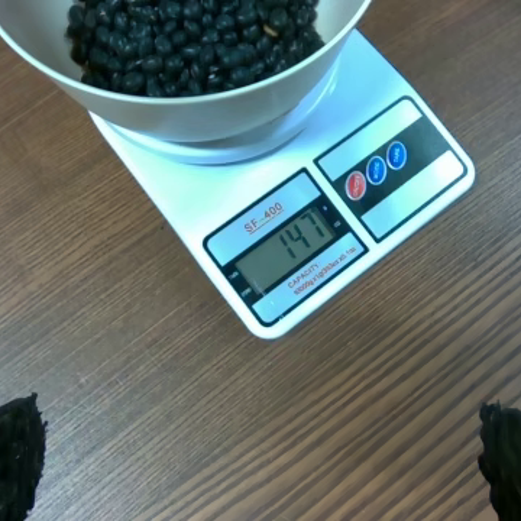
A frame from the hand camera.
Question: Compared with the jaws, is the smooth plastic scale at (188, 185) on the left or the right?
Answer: left

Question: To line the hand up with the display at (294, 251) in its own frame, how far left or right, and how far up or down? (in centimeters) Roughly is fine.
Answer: 1 right; 3 down

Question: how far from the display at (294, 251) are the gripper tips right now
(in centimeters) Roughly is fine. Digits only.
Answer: 15

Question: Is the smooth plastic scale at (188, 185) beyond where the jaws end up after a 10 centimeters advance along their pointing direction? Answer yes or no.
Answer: yes

